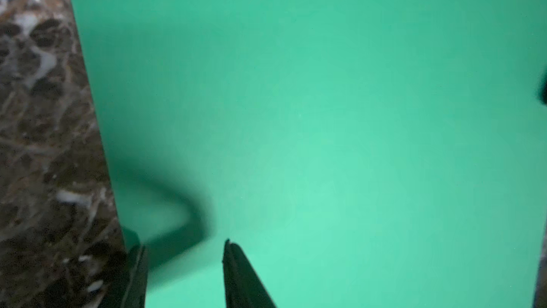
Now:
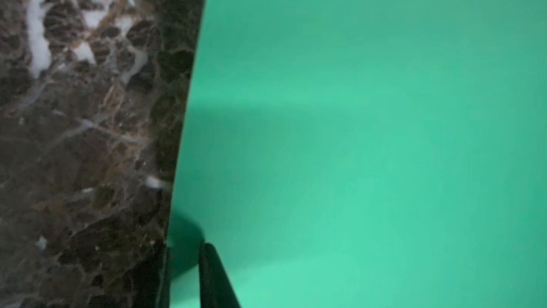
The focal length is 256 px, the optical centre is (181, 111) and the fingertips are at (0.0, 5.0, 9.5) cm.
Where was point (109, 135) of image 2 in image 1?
[10, 146]
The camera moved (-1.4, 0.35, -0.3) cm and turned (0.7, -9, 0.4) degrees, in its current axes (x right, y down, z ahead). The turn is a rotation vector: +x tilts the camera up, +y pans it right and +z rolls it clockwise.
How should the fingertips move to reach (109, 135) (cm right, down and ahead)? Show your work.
Same point in image 1: (10, 146)
Lens distortion: small
Without the rotation = (10, 146) rotated by (-0.7, 9, -0.4) degrees = (63, 147)
Parallax in x = 63 - 109 = -46 px
Pixels from centre = 63 - 181 = -118 px
Depth = (focal length × move right - pixels from centre × move ahead) / parallax = (256 × (-1.4) - (-118) × (-0.3)) / (-46) = (-358.4 - 35.4) / (-46) = -393.8 / (-46) = 8.6 cm
Right of the camera = (x - centre x) × depth / focal length = (109 - 181) × 8.6 / 256 = -2.4 cm
Down from the camera = (y - centre y) × depth / focal length = (135 - 111) × 8.6 / 256 = 0.8 cm
From the fingertips = (right, down, depth) - fingertips = (-2.4, 0.8, 8.6) - (0.0, 5.0, 9.5) = (-2.4, -4.2, -0.9) cm
Between the fingers? no
